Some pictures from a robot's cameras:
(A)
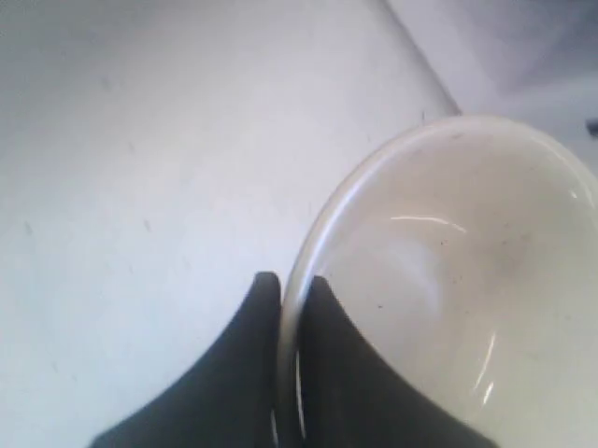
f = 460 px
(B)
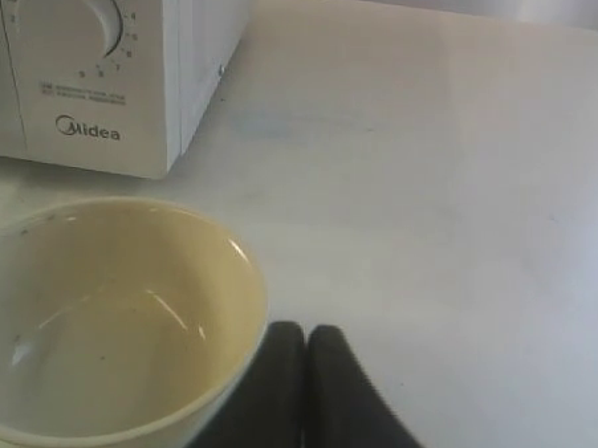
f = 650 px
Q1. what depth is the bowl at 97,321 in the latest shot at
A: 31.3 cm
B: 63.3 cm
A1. A

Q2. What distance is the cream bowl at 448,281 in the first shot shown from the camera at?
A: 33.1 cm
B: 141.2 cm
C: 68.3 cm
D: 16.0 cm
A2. D

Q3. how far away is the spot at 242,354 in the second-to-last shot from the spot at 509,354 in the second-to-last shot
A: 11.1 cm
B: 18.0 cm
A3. A

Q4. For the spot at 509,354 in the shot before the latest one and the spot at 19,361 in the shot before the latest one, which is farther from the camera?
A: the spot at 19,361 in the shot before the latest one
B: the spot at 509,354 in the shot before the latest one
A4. A

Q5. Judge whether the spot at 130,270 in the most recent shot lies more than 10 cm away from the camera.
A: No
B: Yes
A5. B

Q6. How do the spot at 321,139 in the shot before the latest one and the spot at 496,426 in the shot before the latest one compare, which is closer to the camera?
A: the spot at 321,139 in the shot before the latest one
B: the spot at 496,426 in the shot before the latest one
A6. B

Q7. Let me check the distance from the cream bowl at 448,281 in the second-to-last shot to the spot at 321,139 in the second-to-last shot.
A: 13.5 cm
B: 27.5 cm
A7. A

